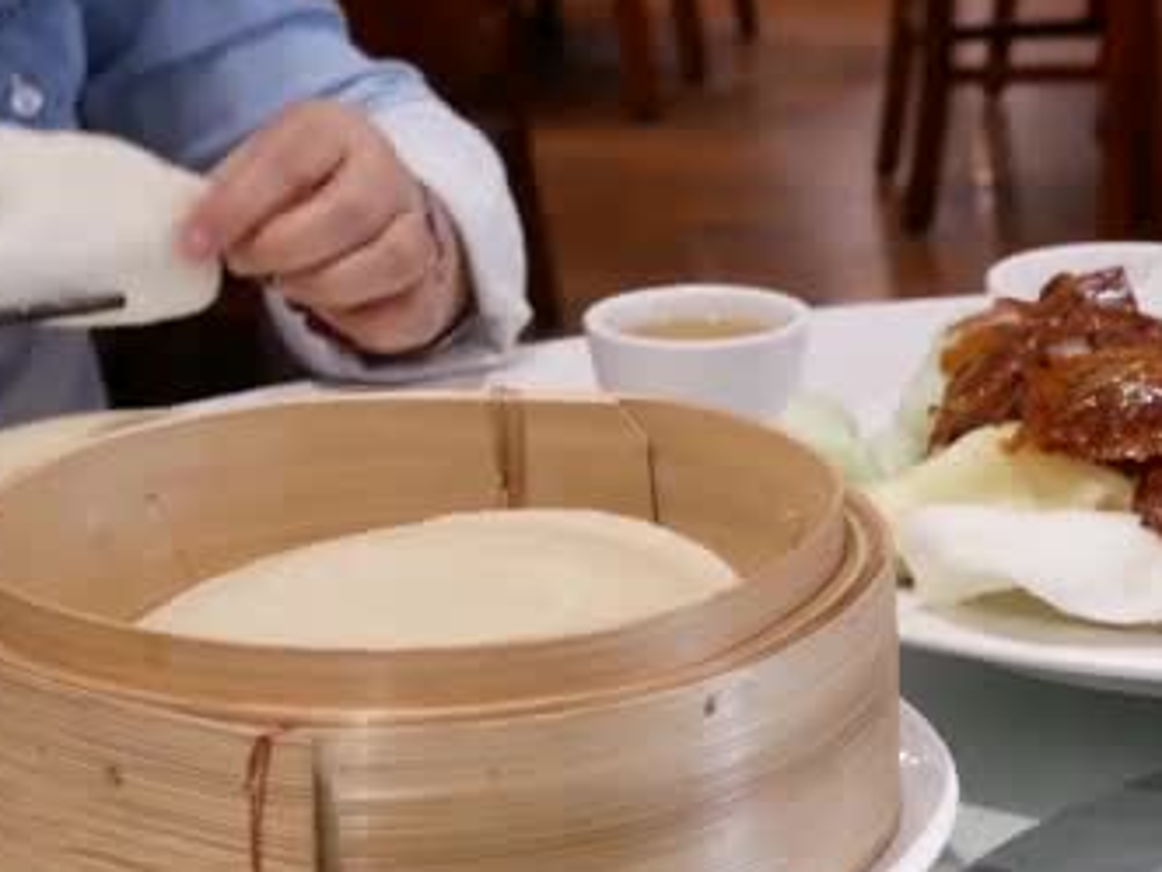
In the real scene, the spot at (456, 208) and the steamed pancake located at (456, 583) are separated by 0.49 m, point to point.
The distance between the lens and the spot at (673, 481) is 0.98 m.
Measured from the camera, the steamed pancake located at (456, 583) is 0.91 m away.
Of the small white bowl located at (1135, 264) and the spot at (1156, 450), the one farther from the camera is the small white bowl located at (1135, 264).
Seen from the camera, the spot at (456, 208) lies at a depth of 1.37 m.
